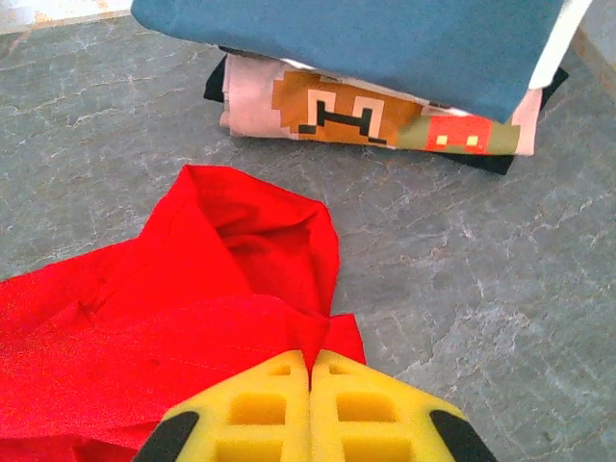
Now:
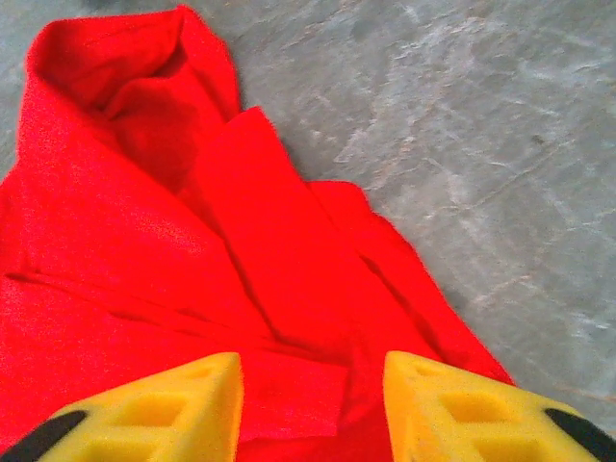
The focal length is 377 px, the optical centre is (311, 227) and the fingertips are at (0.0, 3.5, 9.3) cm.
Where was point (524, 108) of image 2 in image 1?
[541, 405]
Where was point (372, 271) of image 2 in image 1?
out of view
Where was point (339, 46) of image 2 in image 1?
[421, 285]
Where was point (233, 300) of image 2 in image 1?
out of view
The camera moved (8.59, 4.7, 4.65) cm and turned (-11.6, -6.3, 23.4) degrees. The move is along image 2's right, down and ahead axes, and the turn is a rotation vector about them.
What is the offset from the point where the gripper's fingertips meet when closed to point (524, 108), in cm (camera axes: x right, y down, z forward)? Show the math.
In image 1: (541, 405)
Lens distortion: small
Corrected for the turn = (541, 405) rotated by (11.6, 6.3, -23.4) degrees = (628, 217)
Shift in y = 217 - 108 = 109 px
Pixels from centre = 217 - 227 = -10 px
Depth = (focal length * move down - pixels from centre * move ahead) / shift = (377 * 4.7 - (-10) * 4.65) / 109 = (1771.9 - (-46.5)) / 109 = 1818.4 / 109 = 16.7 cm
Right of the camera = (x - centre x) * depth / focal length = (524 - 311) * 16.7 / 377 = 9.4 cm
Down from the camera = (y - centre y) * depth / focal length = (108 - 227) * 16.7 / 377 = -5.3 cm
Offset = (right, down, depth) - fingertips = (9.4, -5.3, 16.7) - (0.0, 3.5, 9.3) = (9.4, -8.8, 7.4) cm
Between the fingers? no
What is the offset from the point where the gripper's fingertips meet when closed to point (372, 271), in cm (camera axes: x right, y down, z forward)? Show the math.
In image 1: out of view, so can't triangulate
Estimated depth: about 15.6 cm
Right of the camera = (x - centre x) * depth / focal length = (372 - 311) * 15.6 / 377 = 2.5 cm
Down from the camera = (y - centre y) * depth / focal length = (271 - 227) * 15.6 / 377 = 1.8 cm
Offset = (right, down, depth) - fingertips = (2.5, 1.8, 15.6) - (0.0, 3.5, 9.3) = (2.5, -1.7, 6.3) cm
Between the fingers? no
